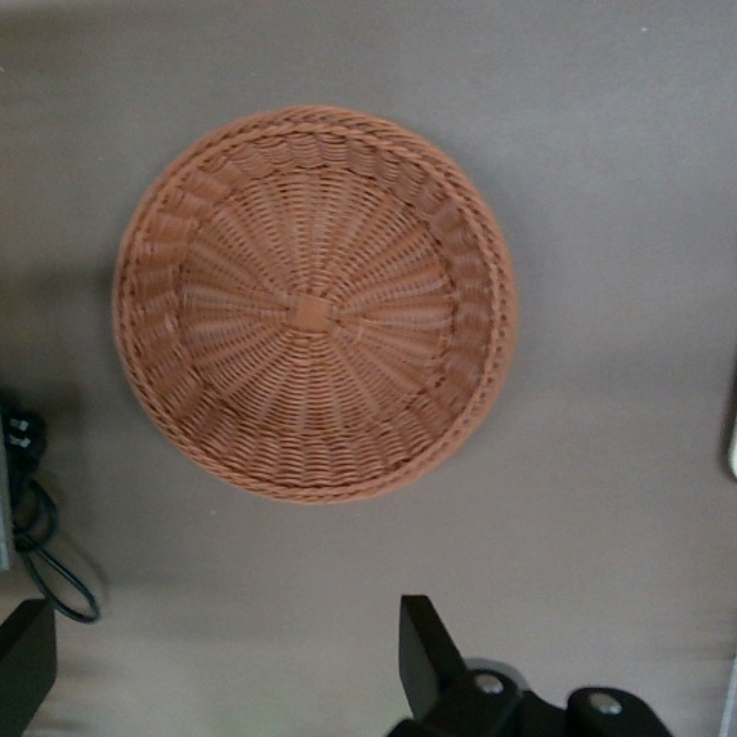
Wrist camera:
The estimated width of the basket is 290 mm.
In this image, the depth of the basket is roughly 469 mm.
